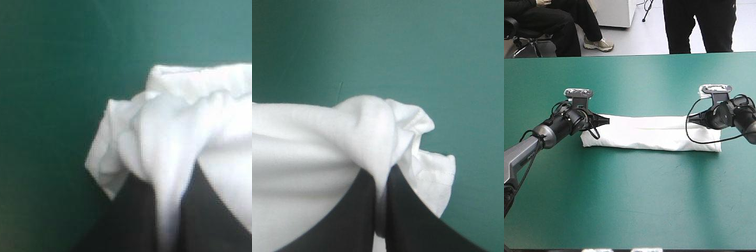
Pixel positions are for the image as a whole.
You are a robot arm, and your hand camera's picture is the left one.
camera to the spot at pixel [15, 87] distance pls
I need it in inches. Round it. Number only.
7
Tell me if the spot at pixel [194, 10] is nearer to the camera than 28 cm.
yes
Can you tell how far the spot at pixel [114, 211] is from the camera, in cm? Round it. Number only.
9
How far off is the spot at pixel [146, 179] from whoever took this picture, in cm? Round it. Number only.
10
